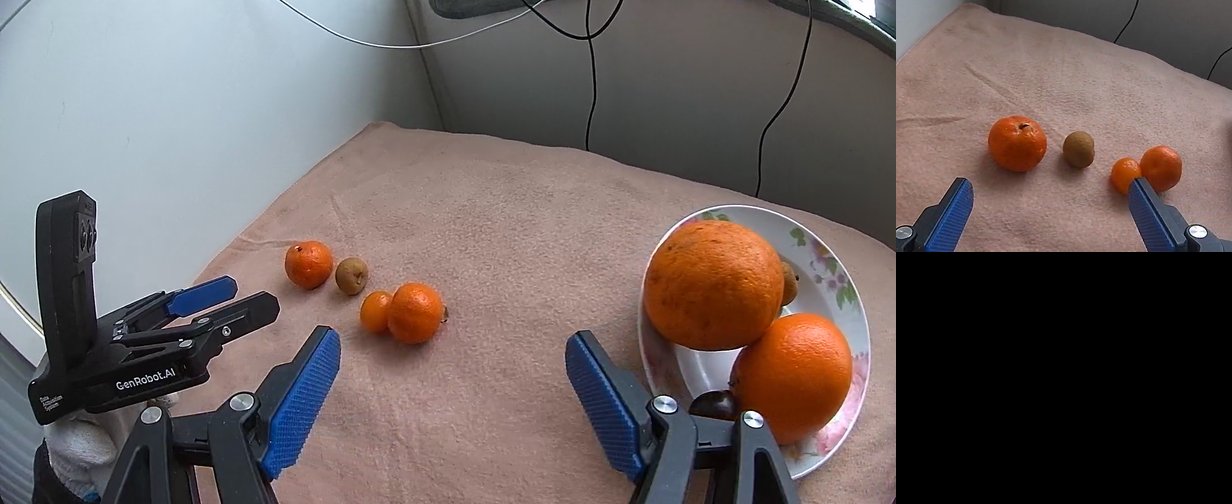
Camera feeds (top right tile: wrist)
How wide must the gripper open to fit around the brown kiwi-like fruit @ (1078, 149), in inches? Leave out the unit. 0.9
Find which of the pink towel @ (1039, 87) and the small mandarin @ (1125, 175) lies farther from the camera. pink towel
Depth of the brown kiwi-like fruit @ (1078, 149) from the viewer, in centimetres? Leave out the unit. 18.1
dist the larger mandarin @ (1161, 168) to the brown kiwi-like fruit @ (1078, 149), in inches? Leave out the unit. 2.6
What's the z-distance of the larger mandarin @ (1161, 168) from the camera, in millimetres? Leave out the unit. 176
